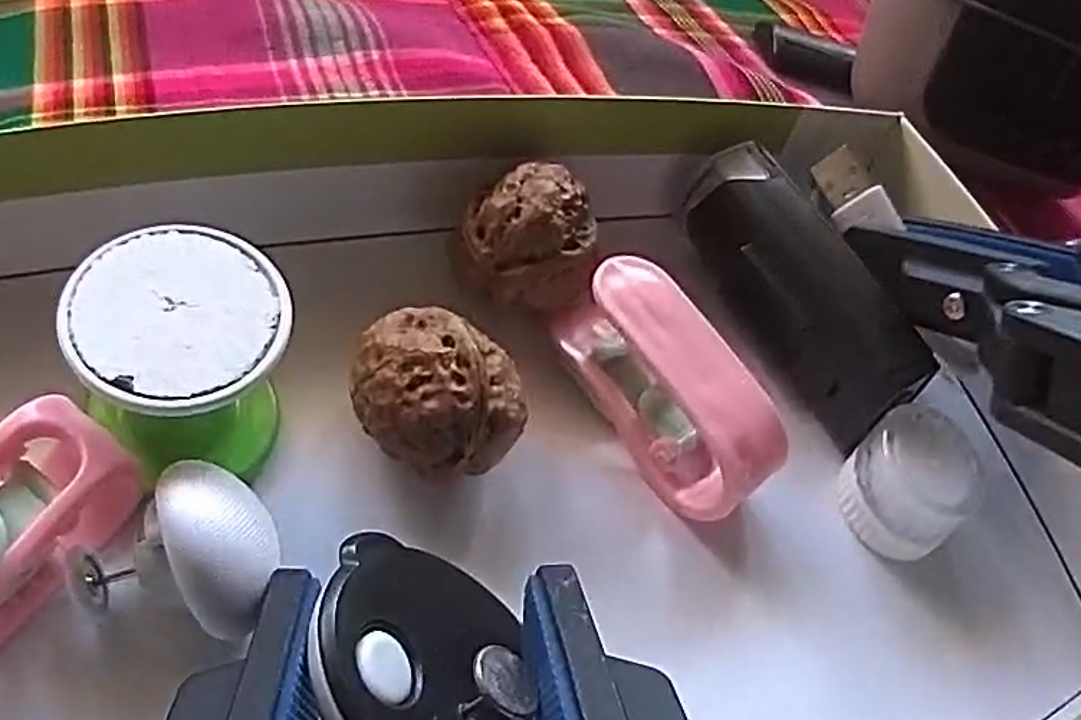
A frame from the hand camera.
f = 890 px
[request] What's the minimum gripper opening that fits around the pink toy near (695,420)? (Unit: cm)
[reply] 2.5 cm or so.
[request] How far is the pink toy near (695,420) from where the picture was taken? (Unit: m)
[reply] It's roughly 0.141 m from the lens.
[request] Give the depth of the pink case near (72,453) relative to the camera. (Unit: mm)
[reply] That's 118 mm.
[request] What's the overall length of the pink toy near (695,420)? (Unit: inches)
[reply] Roughly 1.7 in.
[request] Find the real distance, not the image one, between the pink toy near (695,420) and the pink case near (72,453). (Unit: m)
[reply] They're about 0.097 m apart.
